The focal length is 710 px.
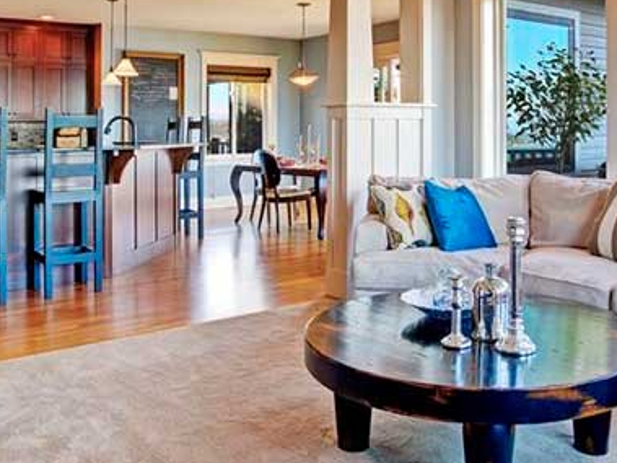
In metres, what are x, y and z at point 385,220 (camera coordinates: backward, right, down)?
(-4.20, 0.45, -0.07)

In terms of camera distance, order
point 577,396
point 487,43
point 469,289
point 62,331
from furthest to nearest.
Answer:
point 487,43
point 62,331
point 469,289
point 577,396

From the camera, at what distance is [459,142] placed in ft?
17.9

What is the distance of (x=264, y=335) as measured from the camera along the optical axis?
4076mm

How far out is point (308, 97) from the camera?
1117 centimetres

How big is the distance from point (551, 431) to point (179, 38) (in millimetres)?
8593

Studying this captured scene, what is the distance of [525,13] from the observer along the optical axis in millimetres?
5152

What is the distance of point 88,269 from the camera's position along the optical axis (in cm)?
551

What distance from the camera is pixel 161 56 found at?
9.97 metres

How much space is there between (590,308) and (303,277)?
116 inches

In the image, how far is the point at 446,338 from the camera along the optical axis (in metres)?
2.44

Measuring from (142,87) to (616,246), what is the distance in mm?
7757

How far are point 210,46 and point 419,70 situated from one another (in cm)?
586

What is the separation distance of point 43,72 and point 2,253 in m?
5.26

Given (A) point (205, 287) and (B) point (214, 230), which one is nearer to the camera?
(A) point (205, 287)

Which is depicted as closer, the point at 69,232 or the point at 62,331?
the point at 62,331

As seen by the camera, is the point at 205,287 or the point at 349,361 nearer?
the point at 349,361

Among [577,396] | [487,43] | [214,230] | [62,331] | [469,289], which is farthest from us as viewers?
[214,230]

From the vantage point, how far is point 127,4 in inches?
323

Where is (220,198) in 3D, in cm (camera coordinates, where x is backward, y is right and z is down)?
(-1082, -131, -53)

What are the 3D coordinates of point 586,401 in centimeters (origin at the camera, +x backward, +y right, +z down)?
(-206, 79, 47)

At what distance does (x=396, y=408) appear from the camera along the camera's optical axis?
2.12 m

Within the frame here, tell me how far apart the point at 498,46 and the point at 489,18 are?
8.8 inches
